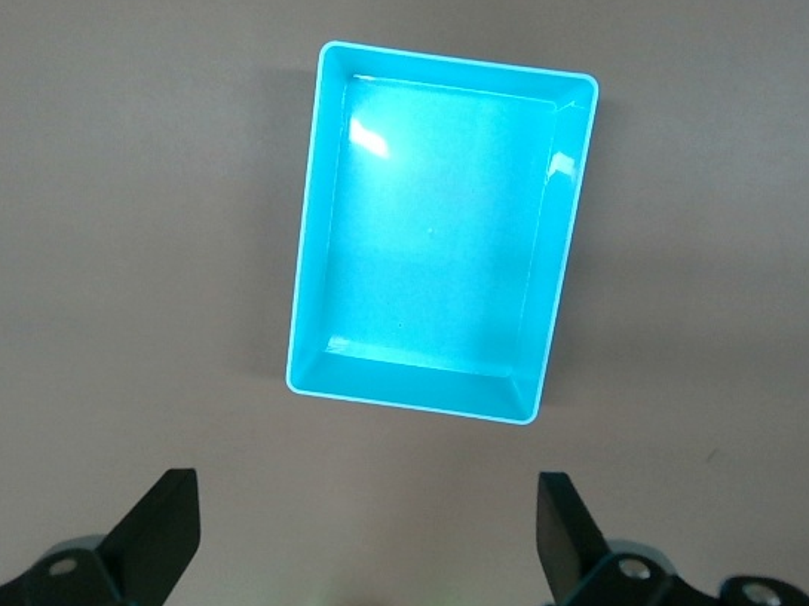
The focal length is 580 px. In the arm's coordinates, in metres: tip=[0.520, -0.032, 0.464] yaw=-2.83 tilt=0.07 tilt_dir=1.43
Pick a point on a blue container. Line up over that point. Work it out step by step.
Blue container: at (309, 281)
Going straight down, the gripper lands at: (408, 279)
Gap right in the image ≈ -0.095 m
Gap up in the image ≈ 0.008 m
Image right, in the arm's axes = (cos(yaw), sin(yaw)) = (cos(-2.83), sin(-2.83)) = (-0.952, -0.307)
Image up, in the arm's axes = (-sin(yaw), cos(yaw)) = (0.307, -0.952)
Move = gap right · image right + gap up · image up = -0.095 · (-0.952, -0.307) + 0.008 · (0.307, -0.952) = (0.093, 0.022) m
New position = tip + move = (0.520, -0.032) + (0.093, 0.022) = (0.613, -0.010) m
Length of the move = √(0.093² + 0.022²) = 0.096 m
Lined up before moving (within 0.02 m)? 0.096 ≥ 0.02, so no
